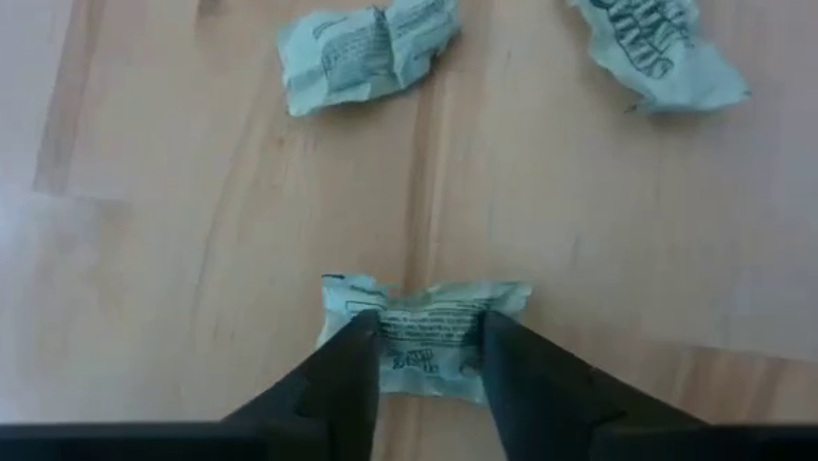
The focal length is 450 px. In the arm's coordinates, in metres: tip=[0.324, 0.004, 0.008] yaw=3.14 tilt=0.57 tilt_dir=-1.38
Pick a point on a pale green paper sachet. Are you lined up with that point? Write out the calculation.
Pale green paper sachet: at (650, 47)
Spot straight below the gripper: (432, 330)
Error right in the image ≈ 0.055 m
Error up in the image ≈ 0.068 m
Image right, in the arm's axes = (cos(yaw), sin(yaw)) = (cos(3.14), sin(3.14)) = (-1.000, 0.002)
Image up, in the arm's axes = (-sin(yaw), cos(yaw)) = (-0.002, -1.000)
Move = error right * image right + error up * image up = 0.055 * (-1.000, 0.002) + 0.068 * (-0.002, -1.000) = (-0.055, -0.068) m
Target = tip + move = (0.324, 0.004) + (-0.055, -0.068) = (0.269, -0.064) m
Length of the move = sqrt((-0.055)^2 + (-0.068)^2) = 0.087 m
Lined up (within 0.02 m)? 0.087 >= 0.02, so no
